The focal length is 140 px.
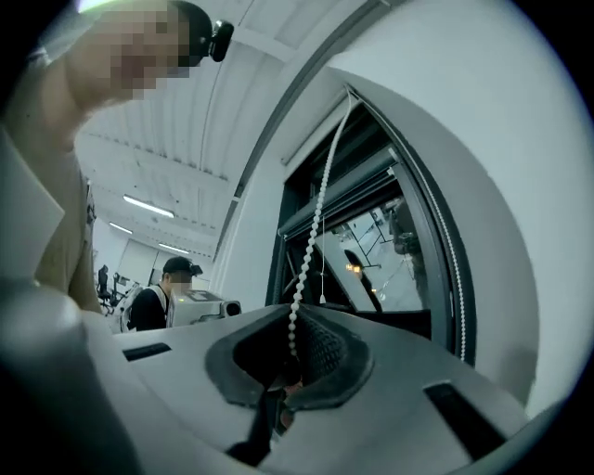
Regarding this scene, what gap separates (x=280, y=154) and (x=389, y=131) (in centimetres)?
96.3

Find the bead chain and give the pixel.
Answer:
(314, 227)

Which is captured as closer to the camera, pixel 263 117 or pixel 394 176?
pixel 394 176

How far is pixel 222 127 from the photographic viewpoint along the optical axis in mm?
1142

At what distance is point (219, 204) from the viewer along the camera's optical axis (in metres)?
2.381

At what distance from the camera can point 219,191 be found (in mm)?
1791

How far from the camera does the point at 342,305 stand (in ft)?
3.012

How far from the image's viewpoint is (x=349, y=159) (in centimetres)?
93.5

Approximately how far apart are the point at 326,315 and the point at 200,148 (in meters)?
2.048

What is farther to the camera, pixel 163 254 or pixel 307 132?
pixel 163 254

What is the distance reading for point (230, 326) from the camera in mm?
67

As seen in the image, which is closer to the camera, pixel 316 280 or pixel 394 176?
pixel 394 176

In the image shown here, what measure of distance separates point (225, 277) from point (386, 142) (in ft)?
3.945

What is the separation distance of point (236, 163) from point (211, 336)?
1922 millimetres

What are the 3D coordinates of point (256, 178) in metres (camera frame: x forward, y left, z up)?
(0.936, 0.260, 0.407)

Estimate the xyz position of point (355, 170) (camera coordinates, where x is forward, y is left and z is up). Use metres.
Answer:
(0.486, -0.237, 0.253)

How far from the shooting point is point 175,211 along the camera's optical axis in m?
2.672

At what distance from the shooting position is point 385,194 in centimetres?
41.6
